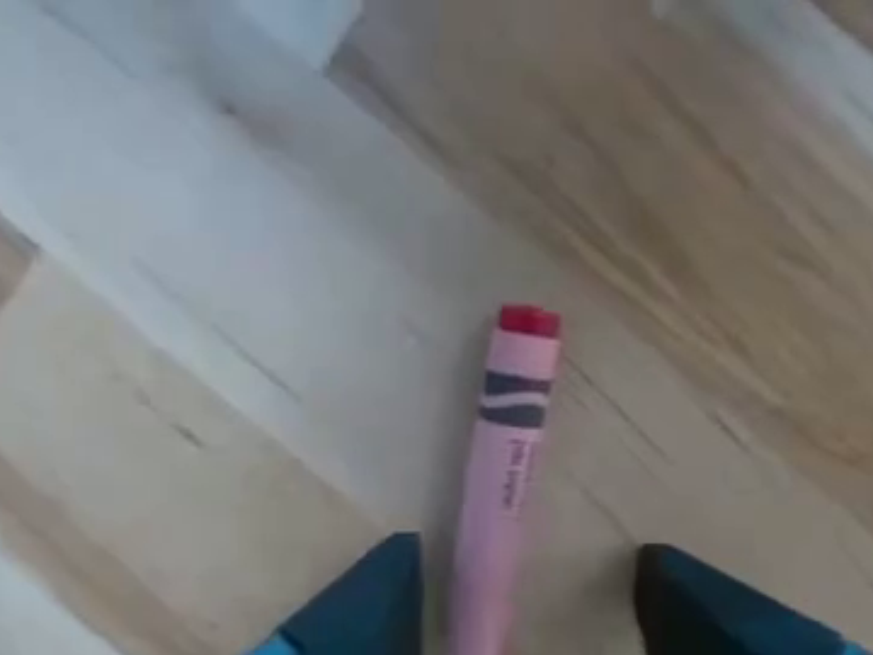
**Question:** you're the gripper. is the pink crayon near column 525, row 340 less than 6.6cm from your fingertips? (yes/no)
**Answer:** Yes.

